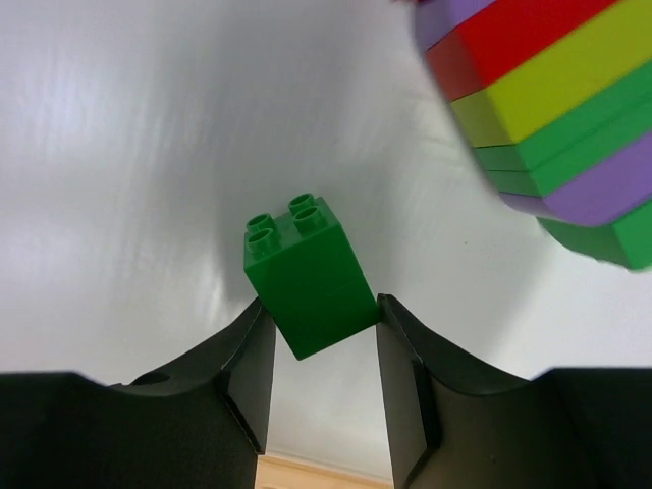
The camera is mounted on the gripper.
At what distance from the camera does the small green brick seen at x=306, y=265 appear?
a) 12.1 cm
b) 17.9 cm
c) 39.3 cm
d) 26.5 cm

a) 12.1 cm

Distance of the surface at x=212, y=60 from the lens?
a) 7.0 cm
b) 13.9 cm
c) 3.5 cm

b) 13.9 cm

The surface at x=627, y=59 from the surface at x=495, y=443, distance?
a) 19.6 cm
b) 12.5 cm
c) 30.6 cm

b) 12.5 cm

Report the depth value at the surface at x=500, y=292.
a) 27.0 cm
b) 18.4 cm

b) 18.4 cm

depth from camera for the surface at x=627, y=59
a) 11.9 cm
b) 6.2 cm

a) 11.9 cm

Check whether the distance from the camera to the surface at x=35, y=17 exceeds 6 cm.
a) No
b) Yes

b) Yes

